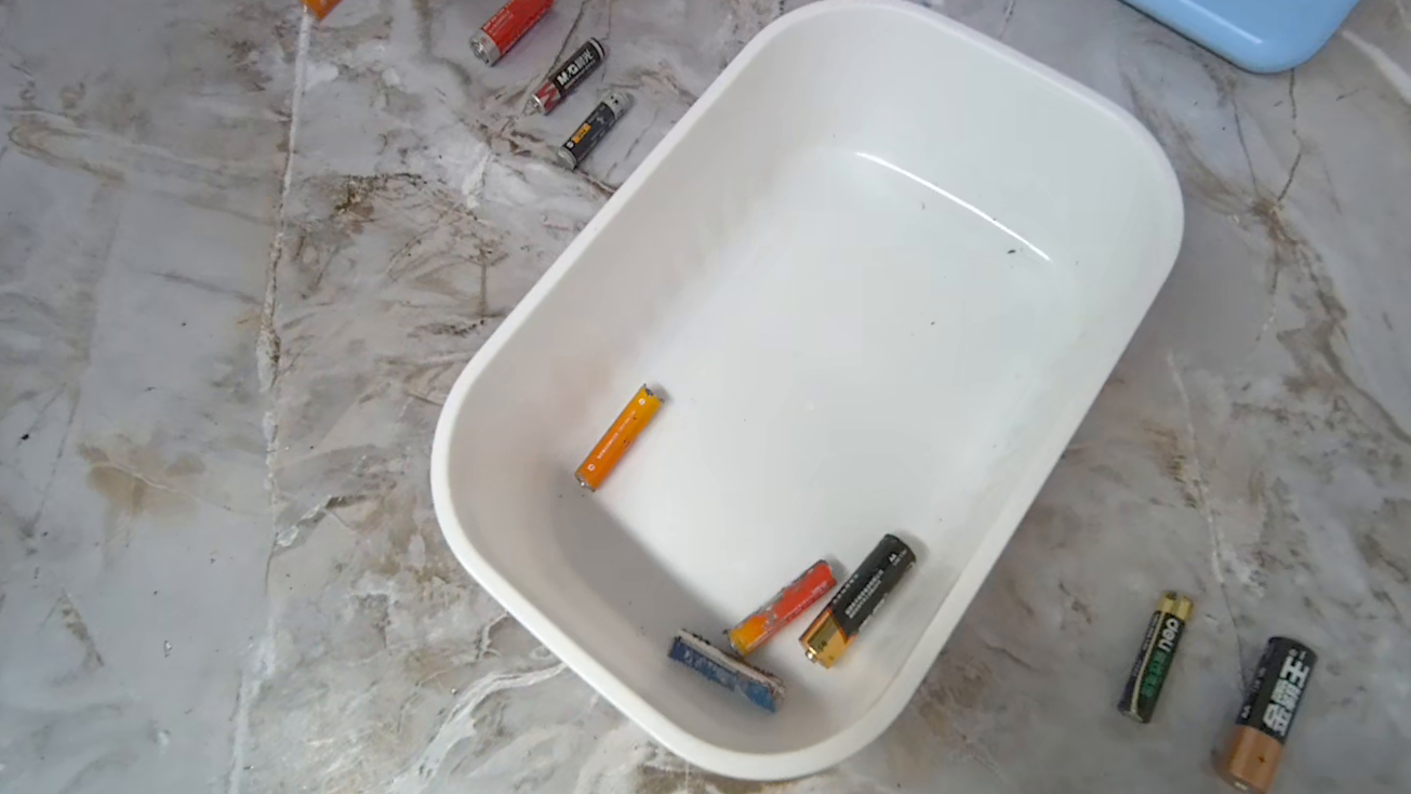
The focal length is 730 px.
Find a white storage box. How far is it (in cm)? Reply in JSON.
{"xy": [841, 281], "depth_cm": 30.6}
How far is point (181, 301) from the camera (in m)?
0.329
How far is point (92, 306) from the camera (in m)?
0.331
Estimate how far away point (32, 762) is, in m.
0.268
